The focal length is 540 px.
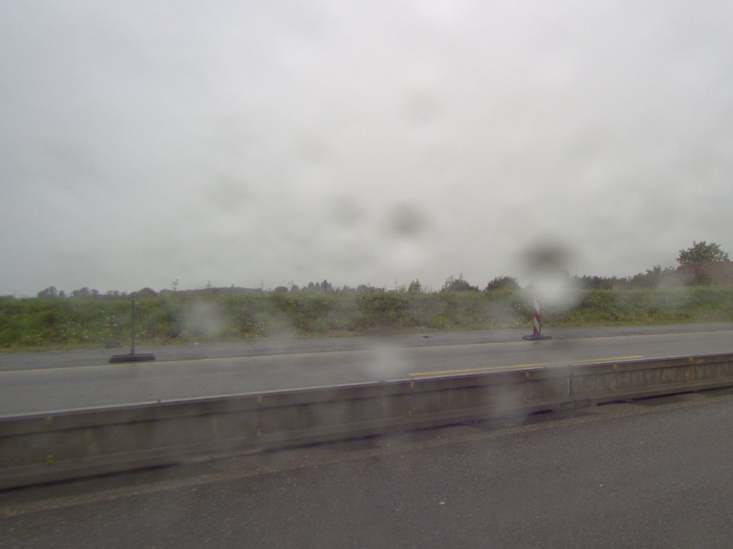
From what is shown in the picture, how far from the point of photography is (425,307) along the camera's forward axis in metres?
23.2

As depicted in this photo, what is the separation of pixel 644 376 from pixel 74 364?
9653mm

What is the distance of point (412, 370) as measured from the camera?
8975mm

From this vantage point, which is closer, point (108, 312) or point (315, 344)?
point (315, 344)

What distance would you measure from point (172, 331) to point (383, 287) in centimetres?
934

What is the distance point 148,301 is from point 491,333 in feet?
39.6

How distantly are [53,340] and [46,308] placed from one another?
3.08 metres

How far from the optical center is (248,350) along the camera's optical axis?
12074 millimetres

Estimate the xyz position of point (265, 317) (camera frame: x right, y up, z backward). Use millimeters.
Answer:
(-3637, -1496, -20275)

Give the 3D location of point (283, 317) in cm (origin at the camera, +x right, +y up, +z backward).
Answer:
(-301, -152, -2045)

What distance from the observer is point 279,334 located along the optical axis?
58.3ft

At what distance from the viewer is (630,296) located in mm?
28767

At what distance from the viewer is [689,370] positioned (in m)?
7.18

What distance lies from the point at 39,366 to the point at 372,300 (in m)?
13.9

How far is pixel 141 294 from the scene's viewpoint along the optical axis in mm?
22850

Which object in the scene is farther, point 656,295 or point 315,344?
point 656,295

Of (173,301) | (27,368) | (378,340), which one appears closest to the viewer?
(27,368)

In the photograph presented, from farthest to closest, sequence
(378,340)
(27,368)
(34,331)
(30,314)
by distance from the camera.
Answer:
(30,314)
(34,331)
(378,340)
(27,368)

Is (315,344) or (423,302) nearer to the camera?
(315,344)

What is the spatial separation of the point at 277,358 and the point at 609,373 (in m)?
6.32

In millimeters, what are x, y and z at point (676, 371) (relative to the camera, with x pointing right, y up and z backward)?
(4375, -1311, -7151)

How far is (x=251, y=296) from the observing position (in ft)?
70.2

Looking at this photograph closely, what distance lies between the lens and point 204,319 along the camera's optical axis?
19394 millimetres
